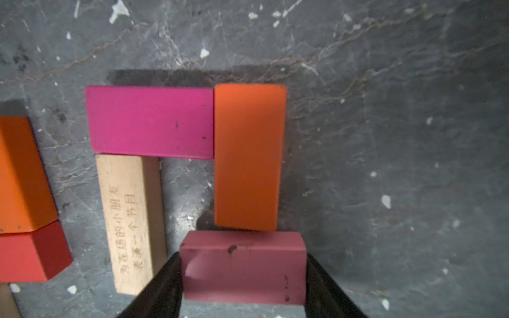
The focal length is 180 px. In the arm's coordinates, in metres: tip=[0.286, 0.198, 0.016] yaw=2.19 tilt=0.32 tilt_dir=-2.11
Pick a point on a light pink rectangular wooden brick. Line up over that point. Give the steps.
Light pink rectangular wooden brick: at (243, 270)
Going straight down, the gripper lands at: (246, 261)
Offset right in the image ≈ 0.001 m
Offset up in the image ≈ 0.004 m
Image right, in the arm's axes = (cos(yaw), sin(yaw)) = (cos(2.19), sin(2.19)) = (-0.580, 0.814)
Image up, in the arm's axes = (-sin(yaw), cos(yaw)) = (-0.814, -0.580)
Move = offset right × image right + offset up × image up = 0.001 × (-0.580, 0.814) + 0.004 × (-0.814, -0.580) = (-0.004, -0.002) m
Goal = tip + move = (0.286, 0.198) + (-0.004, -0.002) = (0.282, 0.196) m
Distance to move = √((-0.004)² + (-0.002)²) = 0.004 m
Lined up before moving (within 0.02 m)? 0.004 < 0.02, so yes
